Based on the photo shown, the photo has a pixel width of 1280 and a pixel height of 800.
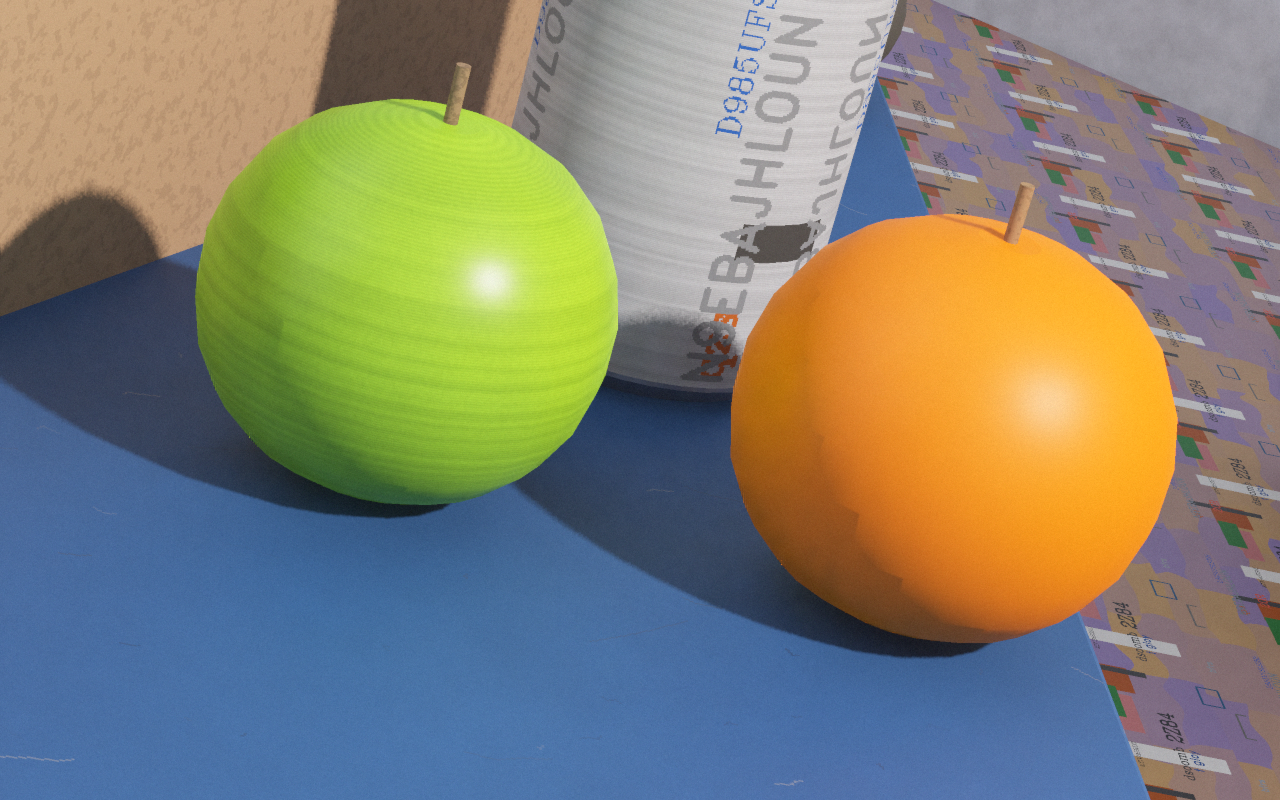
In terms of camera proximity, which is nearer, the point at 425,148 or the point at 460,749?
the point at 460,749

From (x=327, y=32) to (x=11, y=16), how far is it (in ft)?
0.364

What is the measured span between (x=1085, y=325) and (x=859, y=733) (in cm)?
7.6

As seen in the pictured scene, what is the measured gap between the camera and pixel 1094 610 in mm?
2809

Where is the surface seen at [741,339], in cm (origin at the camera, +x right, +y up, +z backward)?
(1.9, 1.2, -62.3)

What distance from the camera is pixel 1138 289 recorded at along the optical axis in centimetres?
363.4

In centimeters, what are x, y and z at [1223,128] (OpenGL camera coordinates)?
(78.0, 36.3, -433.9)

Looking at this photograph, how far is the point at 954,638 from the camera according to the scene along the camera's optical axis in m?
0.543

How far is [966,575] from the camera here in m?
0.525

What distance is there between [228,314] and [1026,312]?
13.0 cm

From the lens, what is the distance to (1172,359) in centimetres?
344.9

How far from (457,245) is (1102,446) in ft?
0.357

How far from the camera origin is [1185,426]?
10.745ft

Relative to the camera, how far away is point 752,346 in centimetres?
54.7

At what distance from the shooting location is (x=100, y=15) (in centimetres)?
57.7

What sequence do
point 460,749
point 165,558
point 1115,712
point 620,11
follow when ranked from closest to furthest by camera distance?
point 460,749
point 165,558
point 1115,712
point 620,11

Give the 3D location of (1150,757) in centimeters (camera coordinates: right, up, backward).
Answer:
(40.5, -28.4, -257.7)

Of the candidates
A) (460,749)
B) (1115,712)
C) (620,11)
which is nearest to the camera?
(460,749)

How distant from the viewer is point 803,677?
534 mm

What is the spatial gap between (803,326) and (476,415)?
2.21 inches

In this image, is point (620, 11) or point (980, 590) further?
point (620, 11)

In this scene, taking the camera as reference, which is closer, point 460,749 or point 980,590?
point 460,749

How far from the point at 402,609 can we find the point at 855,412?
0.260ft
